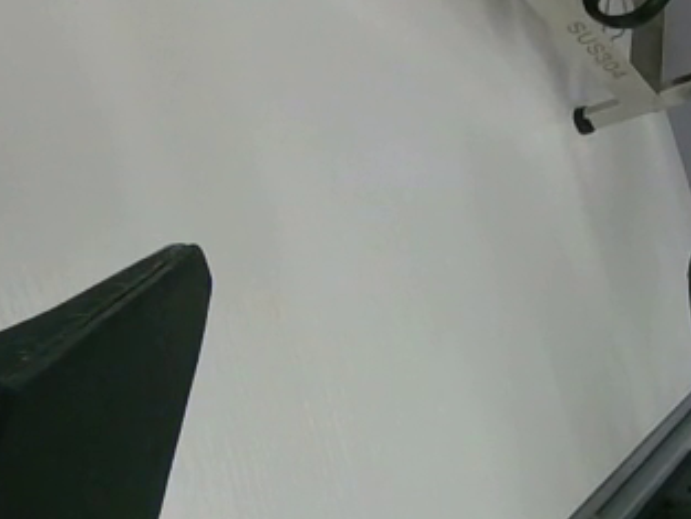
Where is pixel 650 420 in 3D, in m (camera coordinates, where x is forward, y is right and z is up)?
(0.679, 0.241, -0.127)

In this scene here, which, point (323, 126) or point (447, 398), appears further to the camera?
point (447, 398)

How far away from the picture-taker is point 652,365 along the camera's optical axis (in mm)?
698

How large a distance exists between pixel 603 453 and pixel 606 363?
6.7 centimetres

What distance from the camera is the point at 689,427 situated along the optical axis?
715 millimetres

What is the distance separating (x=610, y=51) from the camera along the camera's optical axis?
1.947 ft

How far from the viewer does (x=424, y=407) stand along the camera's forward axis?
50.7 cm

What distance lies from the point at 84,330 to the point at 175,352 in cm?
3.2

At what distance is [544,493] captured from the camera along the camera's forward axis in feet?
1.871

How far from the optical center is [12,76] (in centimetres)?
36.9

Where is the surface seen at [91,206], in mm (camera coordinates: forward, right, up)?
(385, -109, 24)

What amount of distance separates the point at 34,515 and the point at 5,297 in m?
0.276

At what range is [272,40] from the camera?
47.0 cm

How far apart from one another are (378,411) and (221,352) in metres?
0.106

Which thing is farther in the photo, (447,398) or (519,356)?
(519,356)

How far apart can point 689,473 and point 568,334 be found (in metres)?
0.170

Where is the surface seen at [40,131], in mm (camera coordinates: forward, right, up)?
(374, -128, 55)

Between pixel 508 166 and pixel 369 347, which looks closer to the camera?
pixel 369 347

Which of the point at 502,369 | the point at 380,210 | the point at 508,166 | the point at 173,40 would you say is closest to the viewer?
the point at 173,40

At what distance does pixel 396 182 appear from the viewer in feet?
1.709

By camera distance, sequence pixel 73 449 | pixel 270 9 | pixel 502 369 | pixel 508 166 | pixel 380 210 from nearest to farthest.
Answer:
pixel 73 449 < pixel 270 9 < pixel 380 210 < pixel 502 369 < pixel 508 166

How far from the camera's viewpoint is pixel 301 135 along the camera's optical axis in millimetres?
473

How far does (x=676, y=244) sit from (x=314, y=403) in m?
0.455
